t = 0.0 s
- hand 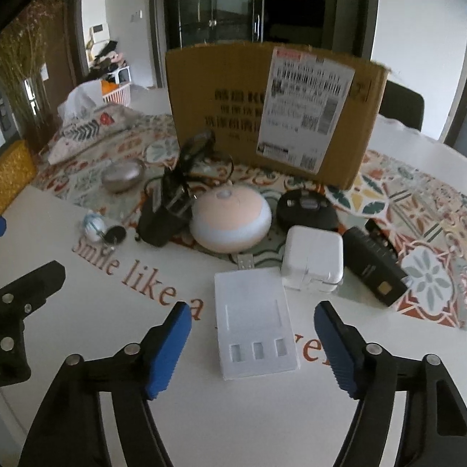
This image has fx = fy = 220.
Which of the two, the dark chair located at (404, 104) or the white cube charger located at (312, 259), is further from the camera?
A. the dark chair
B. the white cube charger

A.

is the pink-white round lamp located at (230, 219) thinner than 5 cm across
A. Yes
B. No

B.

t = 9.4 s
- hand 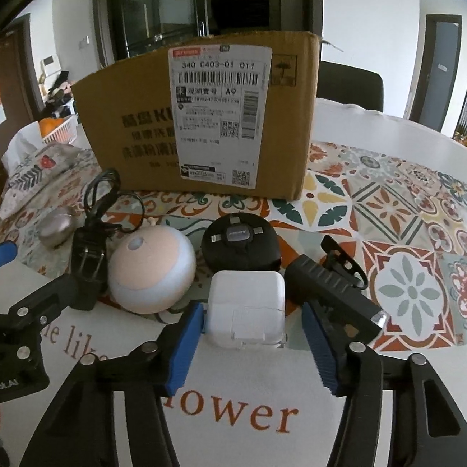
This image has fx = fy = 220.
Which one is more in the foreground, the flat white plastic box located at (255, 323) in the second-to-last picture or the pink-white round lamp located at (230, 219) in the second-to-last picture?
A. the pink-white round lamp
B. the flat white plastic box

B.

